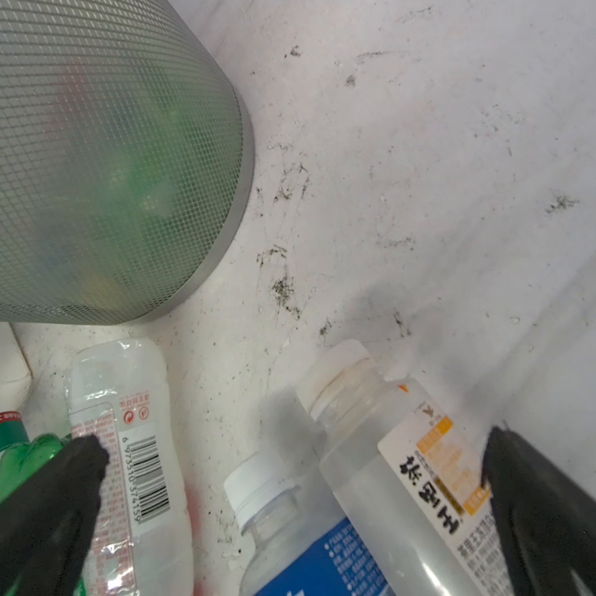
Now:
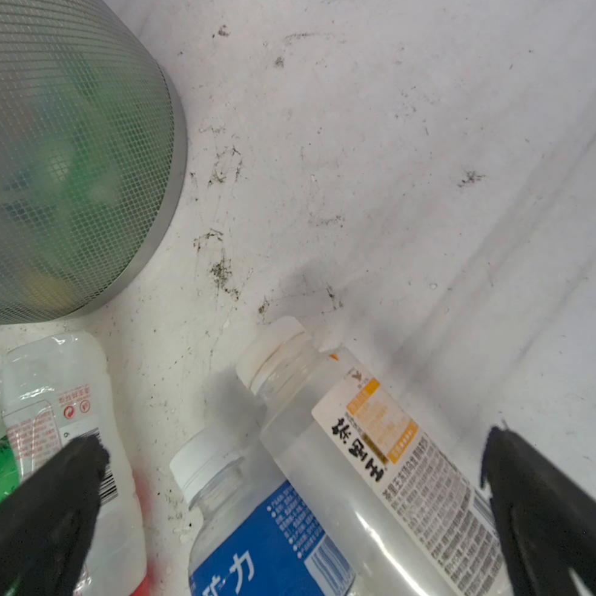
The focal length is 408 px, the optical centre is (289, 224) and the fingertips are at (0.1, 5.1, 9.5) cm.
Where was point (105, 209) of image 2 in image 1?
[171, 220]
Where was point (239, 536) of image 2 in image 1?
[293, 572]
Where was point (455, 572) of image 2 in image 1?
out of view
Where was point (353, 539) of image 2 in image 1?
[419, 594]
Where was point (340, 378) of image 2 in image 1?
[409, 412]
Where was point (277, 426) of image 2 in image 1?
[338, 457]
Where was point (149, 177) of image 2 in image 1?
[216, 190]
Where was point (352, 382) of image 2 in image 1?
[423, 418]
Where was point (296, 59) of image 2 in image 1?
[368, 77]
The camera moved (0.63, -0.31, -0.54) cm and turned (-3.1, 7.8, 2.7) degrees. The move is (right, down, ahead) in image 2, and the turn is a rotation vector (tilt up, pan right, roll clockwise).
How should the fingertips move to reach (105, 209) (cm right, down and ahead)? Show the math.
Same point in image 1: (171, 220)
Lens distortion: small
Corrected for the turn = (171, 220) rotated by (3.1, -7.8, -2.7) degrees = (107, 204)
Parallax in y = 204 - 209 = -5 px, too small to triangulate
Estimated depth ≈ 23.7 cm
Right of the camera = (x - centre x) · depth / focal length = (105 - 289) · 23.7 / 408 = -10.7 cm
Down from the camera = (y - centre y) · depth / focal length = (209 - 224) · 23.7 / 408 = -0.9 cm
From the fingertips = (right, down, depth) - fingertips = (-10.7, -0.9, 23.7) - (0.1, 5.1, 9.5) = (-10.8, -6.0, 14.2) cm
Would the fingertips close on that exact spot? no
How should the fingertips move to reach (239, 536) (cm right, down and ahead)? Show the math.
Same point in image 1: (293, 572)
Lens distortion: small
Corrected for the turn = (293, 572) rotated by (3.1, -7.8, -2.7) degrees = (254, 538)
Parallax in x = 254 - 239 = 15 px
Pixels from centre = 254 - 289 = -35 px
Depth = (focal length · move right - pixels from centre · move ahead) / parallax = (408 · 0.63 - (-35) · (-0.54)) / 15 = (257.04 - 18.9) / 15 = 238.14 / 15 = 15.9 cm
Right of the camera ≈ -2.0 cm
Down from the camera ≈ 11.3 cm
From the fingertips = (right, down, depth) - fingertips = (-2.0, 11.3, 15.9) - (0.1, 5.1, 9.5) = (-2.1, 6.2, 6.4) cm
Would the fingertips close on that exact spot? no
